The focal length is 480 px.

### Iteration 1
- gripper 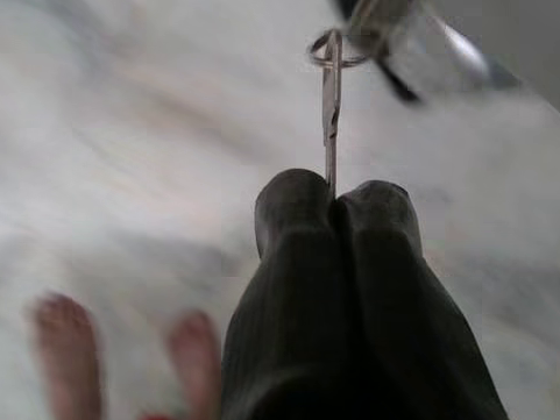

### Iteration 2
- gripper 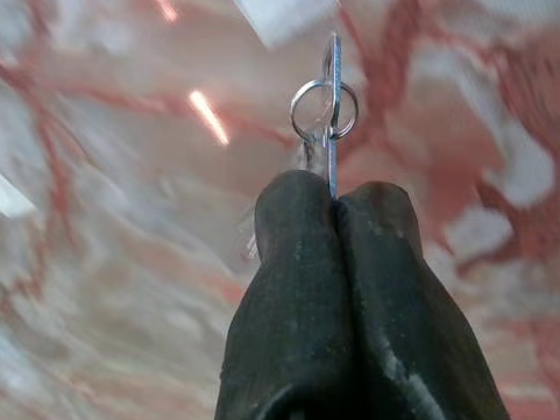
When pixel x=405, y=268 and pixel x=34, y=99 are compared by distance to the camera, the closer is pixel x=405, y=268.
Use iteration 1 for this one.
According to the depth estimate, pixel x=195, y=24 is 0.568 m from the camera.
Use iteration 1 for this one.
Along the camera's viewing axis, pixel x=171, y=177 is 0.658 m out.
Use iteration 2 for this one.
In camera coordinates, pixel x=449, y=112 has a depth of 0.165 m.
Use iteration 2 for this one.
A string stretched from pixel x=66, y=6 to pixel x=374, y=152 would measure 0.139 m.
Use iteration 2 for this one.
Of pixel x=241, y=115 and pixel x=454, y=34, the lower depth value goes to pixel x=454, y=34.
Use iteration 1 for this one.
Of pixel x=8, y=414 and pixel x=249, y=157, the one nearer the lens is pixel x=249, y=157.
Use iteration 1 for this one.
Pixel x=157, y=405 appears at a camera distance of 0.871 m.
